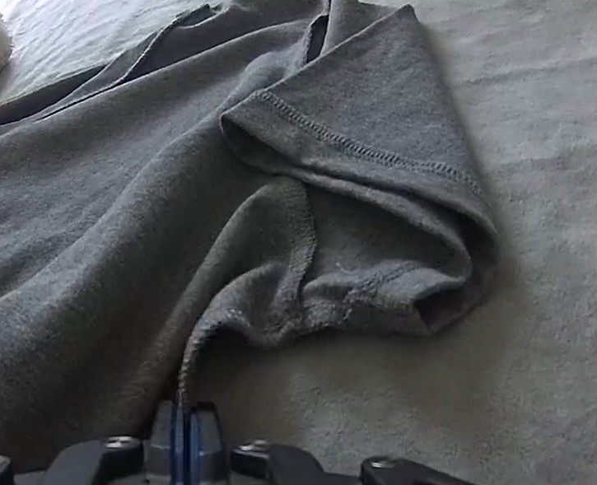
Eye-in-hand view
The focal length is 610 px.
If you stretched a string from the point at (272,58) straight to the point at (198,127), how long would it be?
(A) 22 centimetres
(B) 10 centimetres
=> (B)
nearer the camera? the point at (198,127) or the point at (272,58)
(A) the point at (198,127)
(B) the point at (272,58)
=> (A)
What distance separates the point at (320,34) from the camera?
(A) 30 centimetres
(B) 14 centimetres
(C) 65 centimetres
=> (A)
Check if the point at (338,306) is closer to camera than the point at (279,206).
(A) No
(B) Yes
=> (B)
From the camera, how far is the point at (357,246)?
(A) 12 centimetres
(B) 18 centimetres
=> (B)
Compute the depth of the point at (288,265) in camera coordinates.
(A) 12 centimetres
(B) 18 centimetres
=> (B)
Give the 3D distance separating the point at (357,246) and the point at (279,206).
(A) 6 centimetres
(B) 3 centimetres
=> (B)
Can you estimate how far the point at (338,306) is from the point at (320,34)?
(A) 11 centimetres
(B) 18 centimetres
=> (B)
